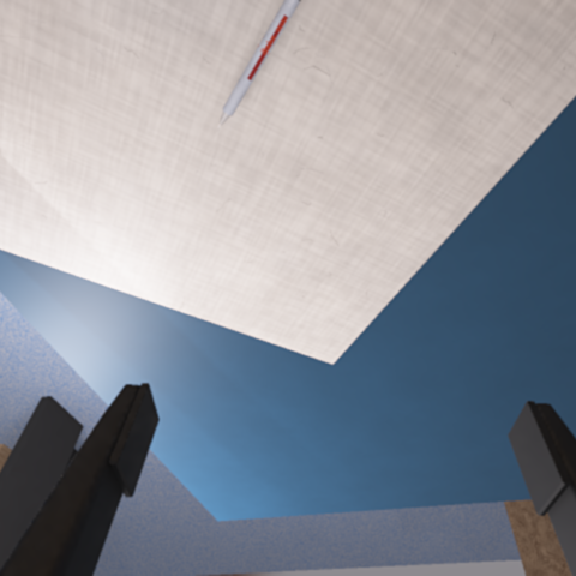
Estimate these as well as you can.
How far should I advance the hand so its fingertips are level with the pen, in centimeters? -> 21.8 cm
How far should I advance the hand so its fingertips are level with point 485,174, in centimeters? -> 23.3 cm
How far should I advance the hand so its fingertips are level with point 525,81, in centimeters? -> 22.8 cm
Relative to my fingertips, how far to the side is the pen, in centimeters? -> left 4.5 cm
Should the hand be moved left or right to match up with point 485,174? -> right
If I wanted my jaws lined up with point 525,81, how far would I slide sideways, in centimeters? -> right 12.5 cm
